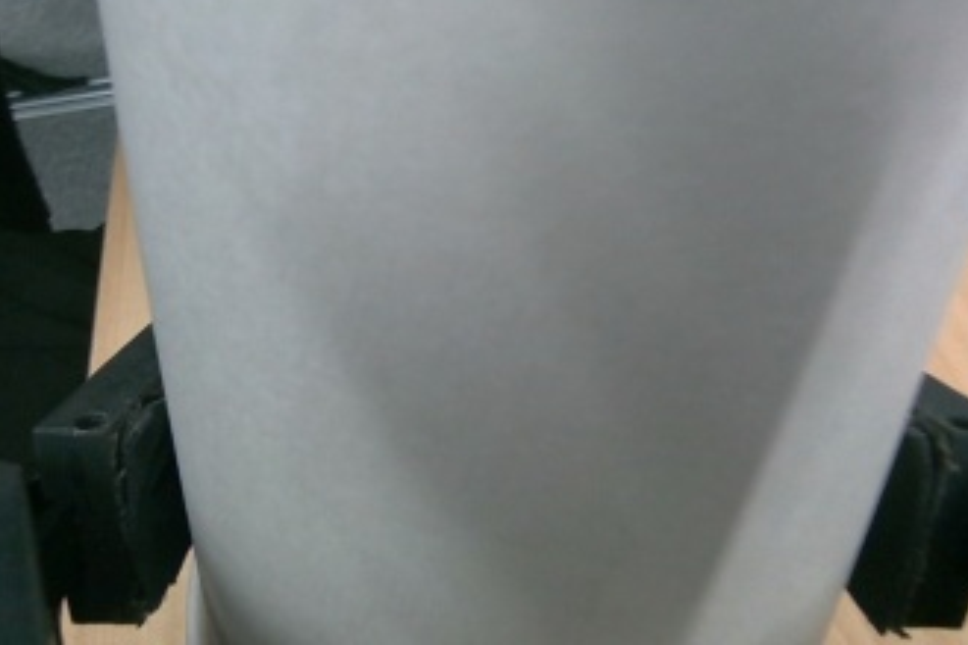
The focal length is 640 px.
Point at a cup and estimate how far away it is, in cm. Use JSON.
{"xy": [575, 278], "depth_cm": 4.3}
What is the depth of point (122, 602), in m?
0.070
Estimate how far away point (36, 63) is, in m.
1.262
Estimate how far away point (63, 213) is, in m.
1.061
